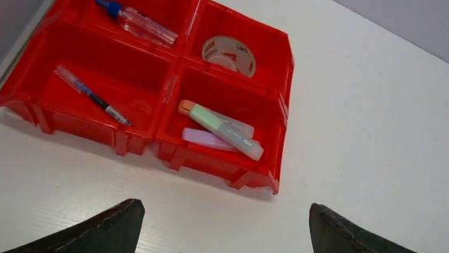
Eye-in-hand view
Identify whether the blue cap at pixel (x=112, y=8) is left or right of the gripper in the image.
a) left
b) right
=> a) left
Identify whether the thin pen at pixel (x=91, y=95) is left or right of the gripper in the image.
a) right
b) left
=> b) left
Identify whether the orange cap at pixel (x=186, y=106) is left or right of the gripper in the image.
a) right
b) left
=> b) left
Distance between end-effector fingertips and the tape roll at pixel (x=230, y=54)?
a) 40cm
b) 74cm
=> a) 40cm
Along the approach direction, how far is the blue cap at pixel (x=112, y=8) past the fingertips?
a) 38cm
b) 25cm
=> a) 38cm
